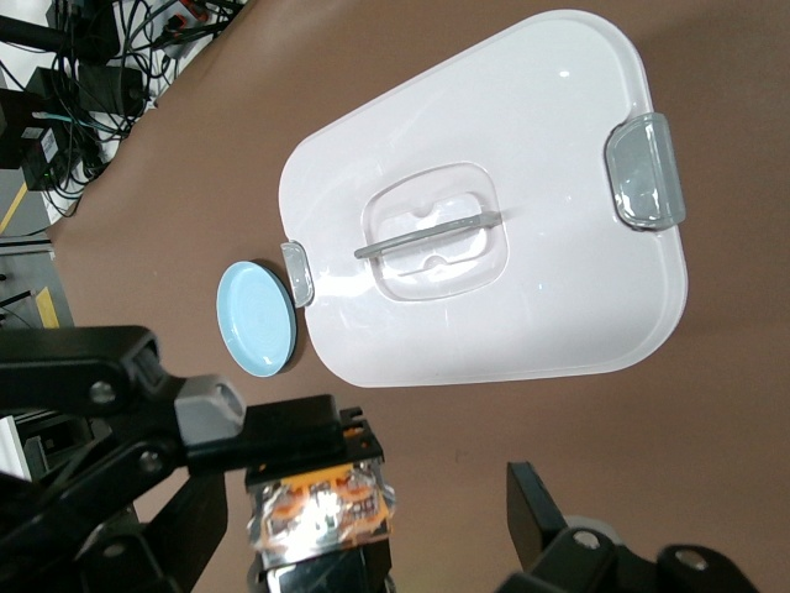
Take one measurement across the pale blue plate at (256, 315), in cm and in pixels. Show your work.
Real span: about 18.6 cm
Edge pixels: (250, 262), (262, 376)
Span in the image = sqrt((262 - 250)^2 + (376 - 262)^2) = 115 px
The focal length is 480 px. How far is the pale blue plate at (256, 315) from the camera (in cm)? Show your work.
Distance = focal length * real span / span in the image = 480 * 18.6 / 115 = 77.6 cm
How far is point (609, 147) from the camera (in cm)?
28.8
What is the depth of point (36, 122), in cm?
100.8
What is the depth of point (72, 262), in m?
1.18
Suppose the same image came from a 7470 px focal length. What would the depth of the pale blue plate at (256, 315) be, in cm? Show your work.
Distance = focal length * real span / span in the image = 7470 * 18.6 / 115 = 1208.2 cm
